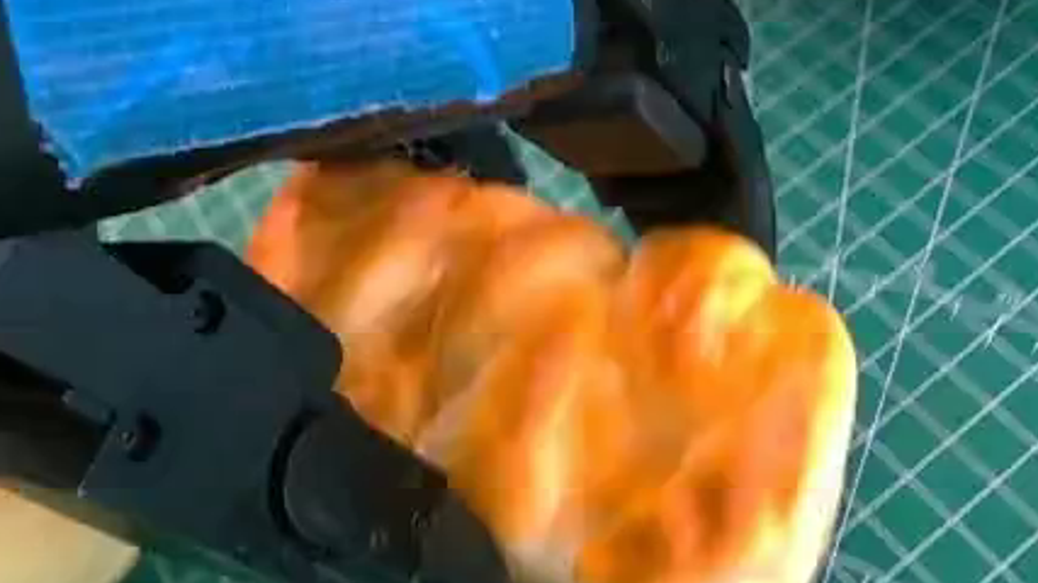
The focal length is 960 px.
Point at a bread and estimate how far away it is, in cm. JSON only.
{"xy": [640, 411], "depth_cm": 12.7}
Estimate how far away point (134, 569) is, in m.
0.181
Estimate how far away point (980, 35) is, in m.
0.203
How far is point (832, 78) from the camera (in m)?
0.206
